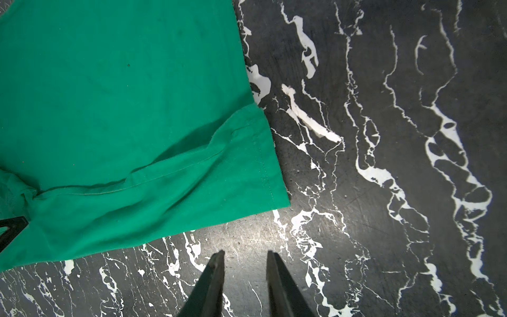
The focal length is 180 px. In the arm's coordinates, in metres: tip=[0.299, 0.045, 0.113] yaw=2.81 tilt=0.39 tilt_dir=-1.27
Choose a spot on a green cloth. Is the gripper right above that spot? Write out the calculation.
Green cloth: pixel (138, 155)
Going straight down, the gripper lands at: (268, 199)
Error right in the image ≈ -0.168 m
Error up in the image ≈ 0.035 m
Image right, in the arm's axes = (cos(yaw), sin(yaw)) = (cos(2.81), sin(2.81)) = (-0.946, 0.326)
Image up, in the arm's axes = (-sin(yaw), cos(yaw)) = (-0.326, -0.946)
Move = error right · image right + error up · image up = -0.168 · (-0.946, 0.326) + 0.035 · (-0.326, -0.946) = (0.148, -0.088) m
Target = tip + move = (0.299, 0.045) + (0.148, -0.088) = (0.447, -0.043) m
Distance to move = √(0.148² + (-0.088)²) = 0.172 m
Lined up (within 0.02 m)? 0.172 ≥ 0.02, so no
